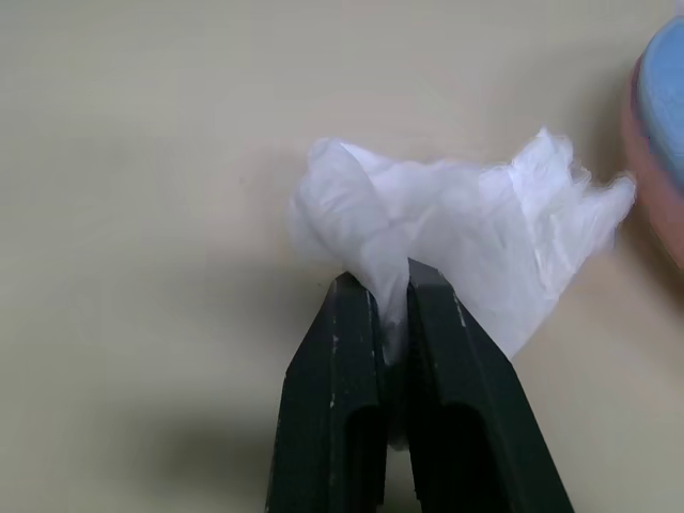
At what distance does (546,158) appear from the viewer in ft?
0.37

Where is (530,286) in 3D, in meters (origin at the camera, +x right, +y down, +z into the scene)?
(0.043, 0.007, 0.095)

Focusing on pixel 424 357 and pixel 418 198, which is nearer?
pixel 424 357

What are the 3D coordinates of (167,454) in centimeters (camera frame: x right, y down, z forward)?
(-3.6, 4.2, 8.8)

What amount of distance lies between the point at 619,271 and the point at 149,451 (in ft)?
0.41

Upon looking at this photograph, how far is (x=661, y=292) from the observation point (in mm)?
112

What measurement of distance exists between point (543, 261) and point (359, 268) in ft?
0.16

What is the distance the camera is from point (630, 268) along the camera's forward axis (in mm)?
114

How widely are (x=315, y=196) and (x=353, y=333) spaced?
0.04 metres

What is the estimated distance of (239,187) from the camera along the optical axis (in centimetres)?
14.2

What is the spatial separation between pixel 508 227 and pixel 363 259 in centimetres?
4.0

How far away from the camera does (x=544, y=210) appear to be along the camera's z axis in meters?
0.10

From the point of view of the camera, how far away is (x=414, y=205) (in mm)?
94

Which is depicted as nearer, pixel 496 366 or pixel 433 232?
pixel 496 366

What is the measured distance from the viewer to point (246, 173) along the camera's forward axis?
0.482 ft

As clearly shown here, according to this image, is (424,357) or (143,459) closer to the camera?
(424,357)

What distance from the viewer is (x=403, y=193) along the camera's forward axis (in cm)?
9.6

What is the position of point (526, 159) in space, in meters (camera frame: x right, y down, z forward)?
(0.049, -0.025, 0.110)

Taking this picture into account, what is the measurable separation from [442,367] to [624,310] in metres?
0.07

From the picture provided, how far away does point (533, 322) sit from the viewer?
94mm

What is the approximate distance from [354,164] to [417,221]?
0.02 meters
